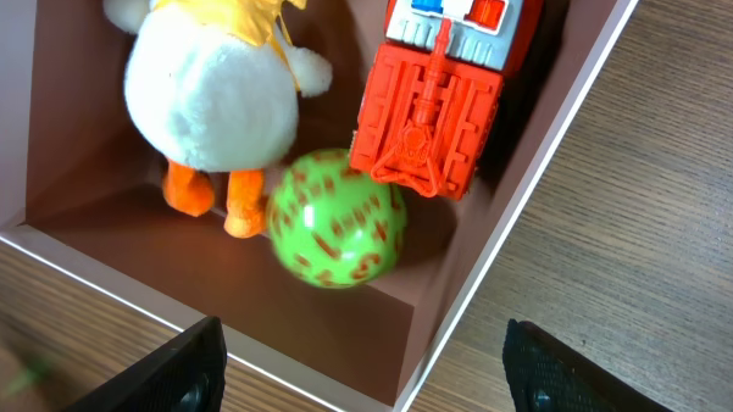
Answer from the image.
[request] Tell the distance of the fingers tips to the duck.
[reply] 10.8 cm.
